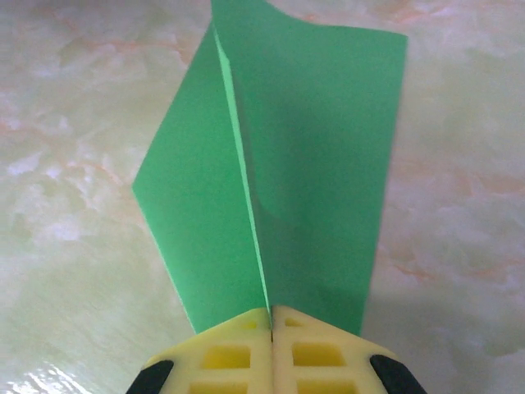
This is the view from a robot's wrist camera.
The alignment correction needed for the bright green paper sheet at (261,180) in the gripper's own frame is 0.3 centimetres to the left and 2.4 centimetres up.
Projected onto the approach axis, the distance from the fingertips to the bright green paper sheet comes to 5.1 centimetres.
